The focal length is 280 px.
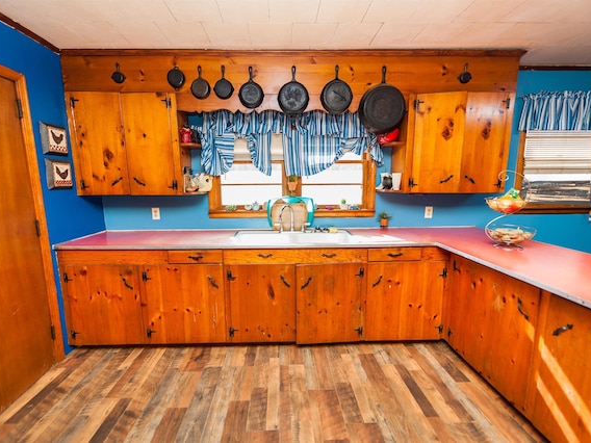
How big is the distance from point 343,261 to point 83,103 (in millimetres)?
2390

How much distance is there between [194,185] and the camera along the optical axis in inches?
100

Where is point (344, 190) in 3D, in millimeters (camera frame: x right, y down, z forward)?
(487, -306, 2834)

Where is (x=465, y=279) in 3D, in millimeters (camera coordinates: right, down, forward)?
(1224, 418, 2090)

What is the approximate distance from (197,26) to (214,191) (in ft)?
4.38

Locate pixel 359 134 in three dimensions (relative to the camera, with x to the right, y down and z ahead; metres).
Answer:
(0.58, -0.79, 2.60)

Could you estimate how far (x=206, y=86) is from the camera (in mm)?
2264

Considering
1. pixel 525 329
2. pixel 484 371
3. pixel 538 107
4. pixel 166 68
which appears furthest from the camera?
pixel 538 107

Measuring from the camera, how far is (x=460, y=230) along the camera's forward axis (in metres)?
2.75

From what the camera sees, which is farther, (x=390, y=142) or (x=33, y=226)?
(x=390, y=142)

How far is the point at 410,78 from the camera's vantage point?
238 cm

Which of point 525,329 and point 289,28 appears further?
point 289,28

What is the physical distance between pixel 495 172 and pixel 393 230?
3.05 feet

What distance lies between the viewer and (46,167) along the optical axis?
196cm

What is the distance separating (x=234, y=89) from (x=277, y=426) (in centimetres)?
239

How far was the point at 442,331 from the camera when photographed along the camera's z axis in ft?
7.68

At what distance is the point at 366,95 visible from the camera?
2346mm

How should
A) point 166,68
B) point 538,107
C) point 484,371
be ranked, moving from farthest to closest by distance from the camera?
1. point 538,107
2. point 166,68
3. point 484,371

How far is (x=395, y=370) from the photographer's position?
2036 millimetres

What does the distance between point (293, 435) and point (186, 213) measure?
79.1 inches

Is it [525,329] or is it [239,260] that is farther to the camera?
[239,260]

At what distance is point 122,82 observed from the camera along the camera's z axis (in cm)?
223

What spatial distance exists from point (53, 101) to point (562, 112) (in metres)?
4.28
